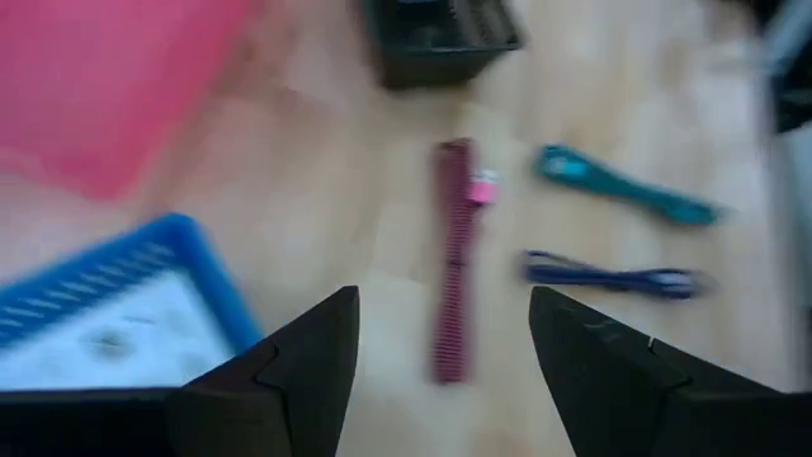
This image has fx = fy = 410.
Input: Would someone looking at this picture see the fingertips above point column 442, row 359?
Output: yes
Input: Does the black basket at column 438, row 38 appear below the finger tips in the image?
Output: no
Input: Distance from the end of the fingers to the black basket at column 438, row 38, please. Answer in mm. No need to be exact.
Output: 289
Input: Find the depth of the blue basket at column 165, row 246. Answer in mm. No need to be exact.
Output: 193
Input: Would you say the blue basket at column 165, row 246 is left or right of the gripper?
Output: left
